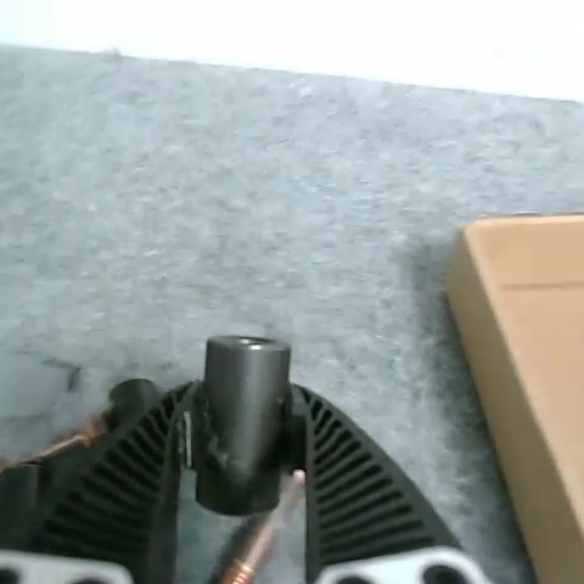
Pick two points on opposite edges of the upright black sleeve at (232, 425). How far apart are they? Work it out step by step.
Physical size ≈ 2.2 cm
Opposite edges: (191, 425), (292, 425)
Size in the image = 292 − 191 = 101 px
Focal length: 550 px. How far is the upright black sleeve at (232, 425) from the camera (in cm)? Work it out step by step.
Distance from the camera = focal length × physical size ÷ size in the image = 550 × 2.2 ÷ 101 = 12.0 cm
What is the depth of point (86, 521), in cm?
8.2
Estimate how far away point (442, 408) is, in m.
0.217
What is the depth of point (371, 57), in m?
0.386
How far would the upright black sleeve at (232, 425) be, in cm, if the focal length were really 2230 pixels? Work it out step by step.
Distance from the camera = focal length × physical size ÷ size in the image = 2230 × 2.2 ÷ 101 = 48.6 cm
